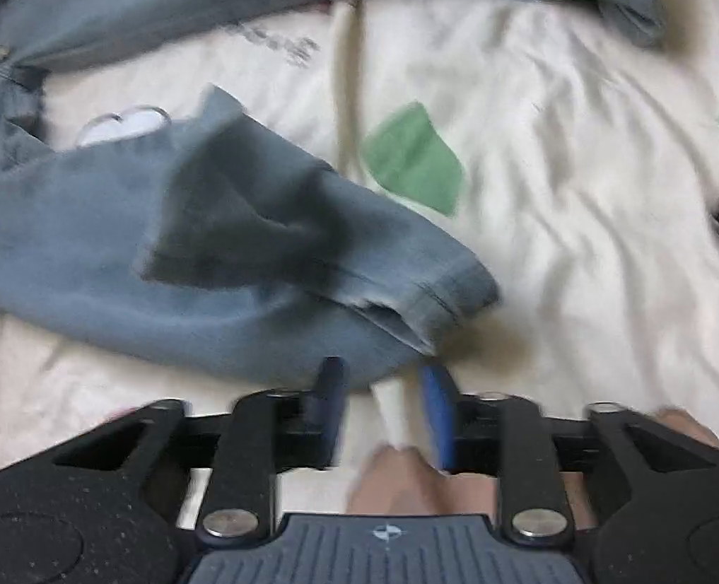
1. How far back from the lens is the surface at (82, 80)? (Unit: inches) Round it. Tell me briefly.
Roughly 17 in from the viewpoint.
2. Between the surface at (505, 553) and the surface at (600, 191), how far is it? (Unit: inches) Round it. Tell me briefly.
Looks like 10 in.
3. How much distance separates the camera from the surface at (600, 191)? (Unit: inches) Round it. Tell me briefly.
10 in or so.
4. Where along the depth axis is the surface at (620, 382), counting from the camera? (Unit: inches) Round it. Answer in a sentence.
It's roughly 9 in from the lens.
